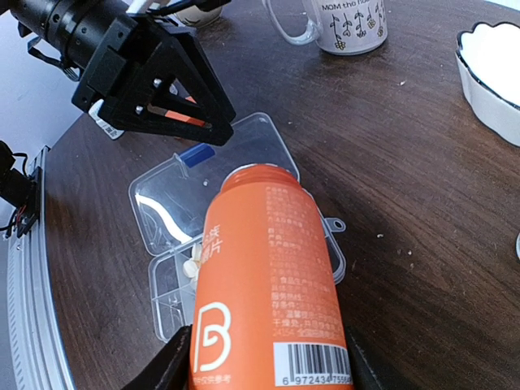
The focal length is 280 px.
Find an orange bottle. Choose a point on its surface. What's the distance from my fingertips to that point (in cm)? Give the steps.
Where the fingertips would meet: pixel (268, 340), depth ≈ 9.2 cm
Orange bottle: pixel (268, 327), depth ≈ 6.4 cm
Ahead = object depth - fingertip depth = 6.4 - 9.2 = -2.8 cm
Right of the fingertips ≈ 0.0 cm
Down from the fingertips ≈ -2.1 cm
Total distance = sqrt(ahead^2 + right^2 + down^2) = sqrt((-2.8)^2 + 0.0^2 + (-2.1)^2) = 3.5 cm
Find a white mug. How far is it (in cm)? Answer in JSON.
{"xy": [345, 28], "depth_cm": 23.4}
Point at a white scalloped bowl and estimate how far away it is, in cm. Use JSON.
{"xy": [483, 44], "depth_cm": 16.1}
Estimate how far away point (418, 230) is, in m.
0.149
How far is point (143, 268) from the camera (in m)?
0.212
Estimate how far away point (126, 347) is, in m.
0.175
